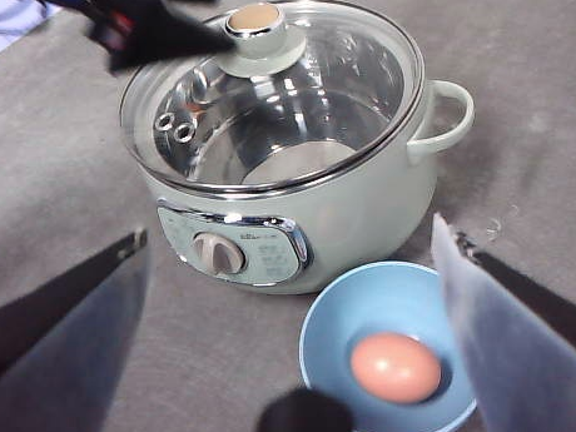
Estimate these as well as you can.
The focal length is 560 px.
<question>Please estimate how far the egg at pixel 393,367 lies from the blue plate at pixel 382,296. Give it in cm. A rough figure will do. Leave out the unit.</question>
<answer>5</answer>
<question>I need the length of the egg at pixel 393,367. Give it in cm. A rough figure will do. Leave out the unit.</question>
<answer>6</answer>
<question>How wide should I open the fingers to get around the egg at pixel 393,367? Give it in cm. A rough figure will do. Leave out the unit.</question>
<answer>4</answer>
